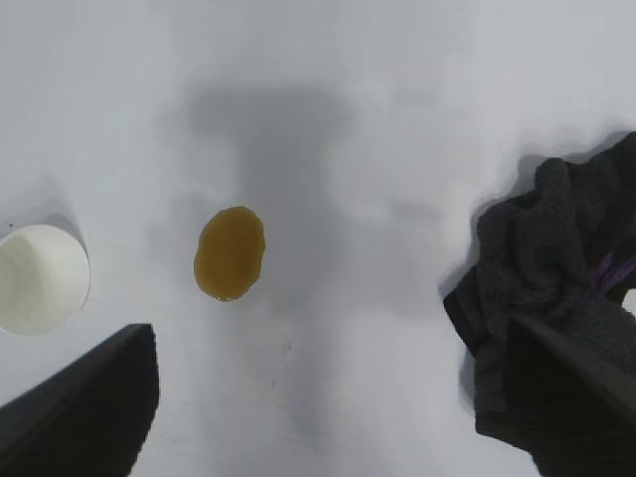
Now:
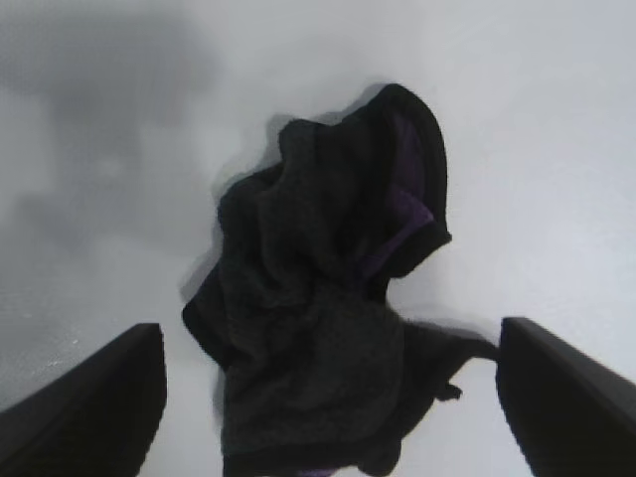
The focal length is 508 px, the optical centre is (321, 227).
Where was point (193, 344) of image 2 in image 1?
[446, 330]
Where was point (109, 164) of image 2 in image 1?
[392, 190]
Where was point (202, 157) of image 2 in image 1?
[464, 186]
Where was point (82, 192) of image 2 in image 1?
[371, 209]
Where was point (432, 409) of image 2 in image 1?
out of view
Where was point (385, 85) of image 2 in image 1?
[627, 133]
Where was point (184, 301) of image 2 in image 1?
[441, 295]
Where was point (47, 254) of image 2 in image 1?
[342, 253]
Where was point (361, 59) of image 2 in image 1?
[604, 112]
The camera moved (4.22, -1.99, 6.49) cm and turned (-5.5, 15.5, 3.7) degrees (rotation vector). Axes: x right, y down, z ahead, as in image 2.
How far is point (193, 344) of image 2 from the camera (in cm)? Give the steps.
Match in image 1: (446, 330)
Lens distortion: small
With the camera's turn undone = (446, 330) rotated by (5.5, -15.5, -3.7) degrees = (310, 274)
Disparity in x = 310 - 193 = 117 px
Pixels from centre = 310 - 321 = -11 px
Depth = (focal length * move right - pixels from centre * move ahead) / disparity = (508 * 4.22 - (-11) * 6.49) / 117 = (2143.76 - (-71.39)) / 117 = 2215.15 / 117 = 18.9 cm
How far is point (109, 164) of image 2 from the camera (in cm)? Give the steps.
Match in image 1: (392, 190)
Lens distortion: small
With the camera's turn undone = (392, 190) rotated by (5.5, -15.5, -3.7) degrees = (250, 140)
Disparity in x = 250 - 109 = 141 px
Pixels from centre = 250 - 321 = -71 px
Depth = (focal length * move right - pixels from centre * move ahead) / disparity = (508 * 4.22 - (-71) * 6.49) / 141 = (2143.76 - (-460.79)) / 141 = 2604.55 / 141 = 18.5 cm
